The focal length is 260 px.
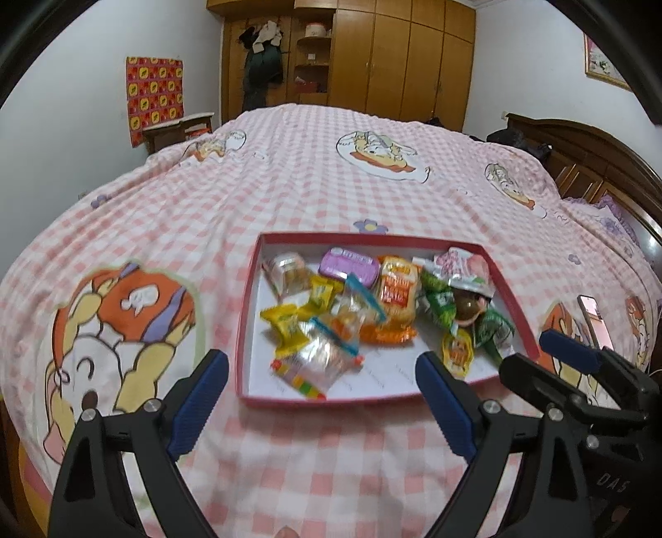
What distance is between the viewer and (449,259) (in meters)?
0.26

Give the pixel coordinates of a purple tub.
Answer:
(350, 267)

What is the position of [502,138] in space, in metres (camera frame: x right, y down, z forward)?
(1.110, -0.889, 1.056)

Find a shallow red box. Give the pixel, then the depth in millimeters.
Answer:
(247, 314), 202 millimeters

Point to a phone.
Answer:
[594,323]

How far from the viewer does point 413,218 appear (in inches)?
15.61

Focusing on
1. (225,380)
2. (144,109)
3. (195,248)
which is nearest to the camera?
(225,380)

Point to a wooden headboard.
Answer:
(600, 165)

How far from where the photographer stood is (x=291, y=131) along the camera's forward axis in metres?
0.68

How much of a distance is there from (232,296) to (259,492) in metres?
0.17

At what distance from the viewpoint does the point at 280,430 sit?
6.27 inches

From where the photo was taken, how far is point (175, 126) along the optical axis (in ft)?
4.62

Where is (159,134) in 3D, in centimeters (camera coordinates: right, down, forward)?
(-130.0, -120.3, 147.2)

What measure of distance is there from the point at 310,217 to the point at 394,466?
0.32 metres

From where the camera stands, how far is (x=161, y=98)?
4.714 ft

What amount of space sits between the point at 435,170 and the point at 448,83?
98.89 inches

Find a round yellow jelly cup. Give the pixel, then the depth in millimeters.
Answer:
(457, 351), 193 millimeters

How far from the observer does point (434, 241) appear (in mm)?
278

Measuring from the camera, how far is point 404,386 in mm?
188

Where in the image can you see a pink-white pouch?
[459, 265]

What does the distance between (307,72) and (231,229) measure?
3192 mm

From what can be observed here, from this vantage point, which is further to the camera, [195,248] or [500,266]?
[500,266]

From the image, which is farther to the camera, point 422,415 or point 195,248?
point 195,248
